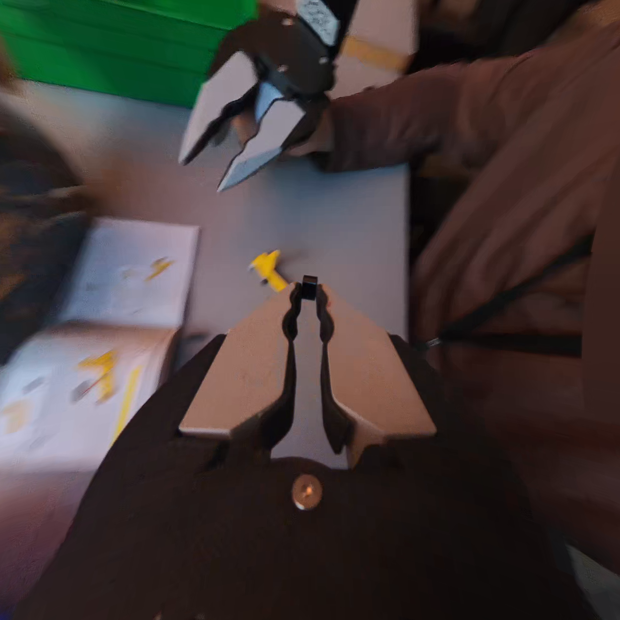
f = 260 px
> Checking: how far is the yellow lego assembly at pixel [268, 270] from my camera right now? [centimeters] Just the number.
29.8
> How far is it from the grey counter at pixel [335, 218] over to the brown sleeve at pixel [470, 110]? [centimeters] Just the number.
20.7
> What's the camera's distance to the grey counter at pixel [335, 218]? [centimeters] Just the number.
35.1
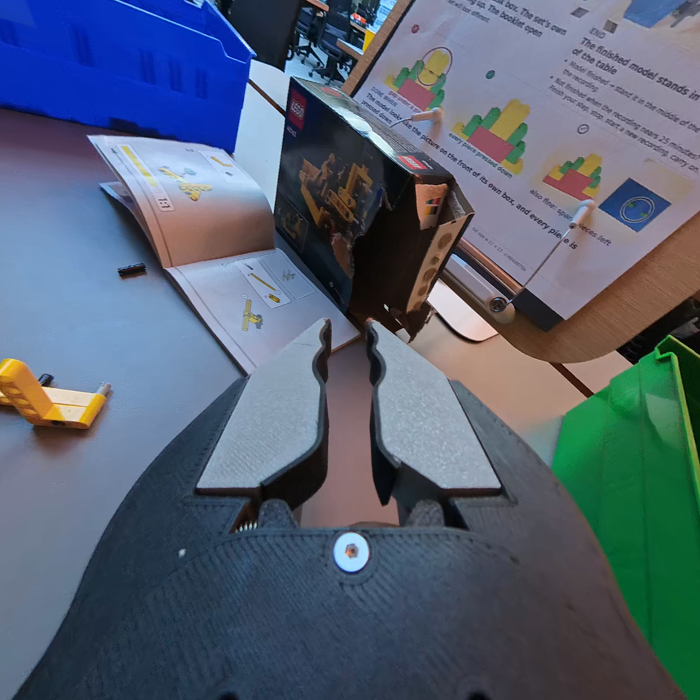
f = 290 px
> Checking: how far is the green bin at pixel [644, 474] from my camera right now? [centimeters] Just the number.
14.9
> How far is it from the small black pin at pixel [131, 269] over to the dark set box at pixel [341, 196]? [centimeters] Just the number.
15.7
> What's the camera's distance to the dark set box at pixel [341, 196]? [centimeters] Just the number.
22.2
